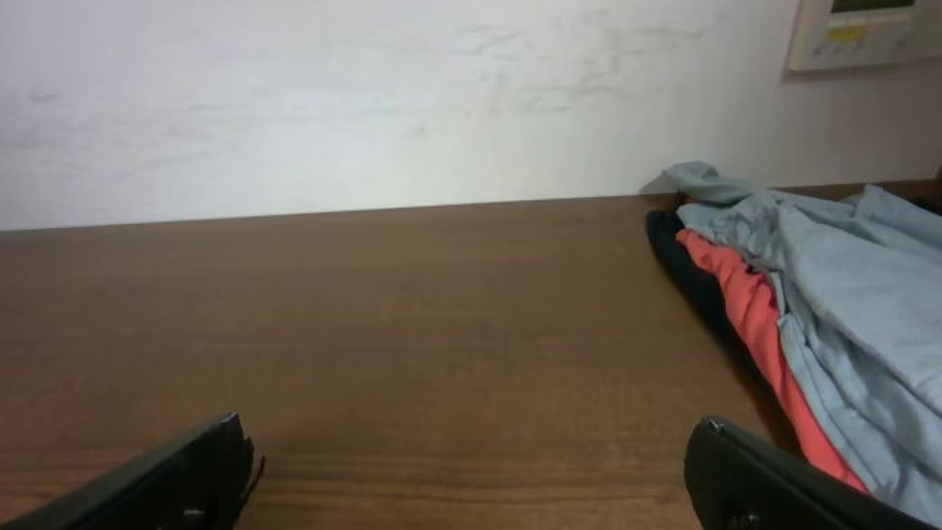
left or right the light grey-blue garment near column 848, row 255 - right
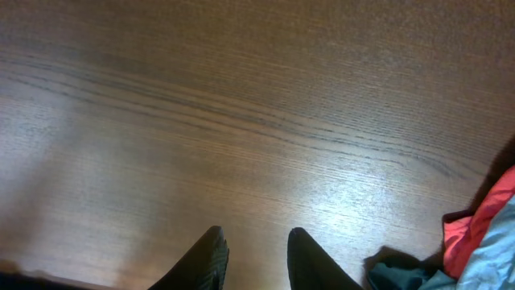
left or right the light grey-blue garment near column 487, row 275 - right
